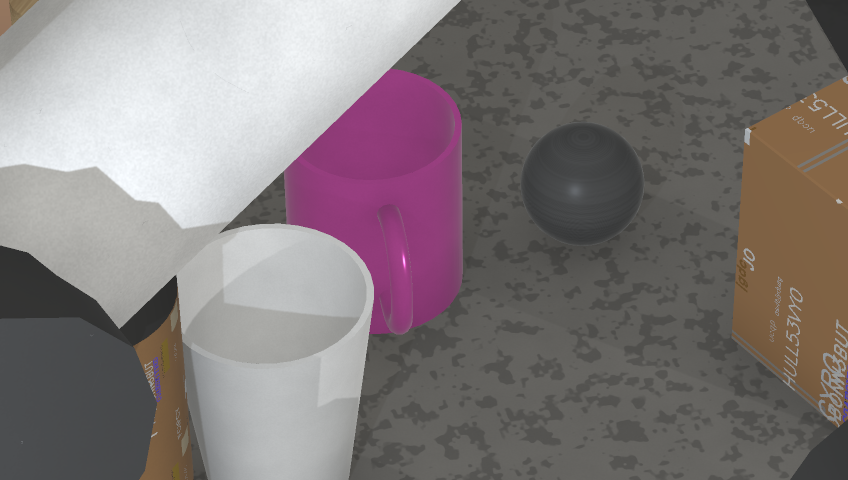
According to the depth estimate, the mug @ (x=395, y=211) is 1.51 m from the camera.
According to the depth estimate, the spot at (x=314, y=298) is 1.48 m from the camera.
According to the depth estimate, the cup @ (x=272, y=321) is 1.49 m from the camera.
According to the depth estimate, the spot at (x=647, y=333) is 1.56 m from the camera.
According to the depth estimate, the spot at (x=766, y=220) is 1.49 m from the camera.
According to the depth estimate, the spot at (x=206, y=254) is 1.46 m from the camera.
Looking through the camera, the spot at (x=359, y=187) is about 1.51 m away.
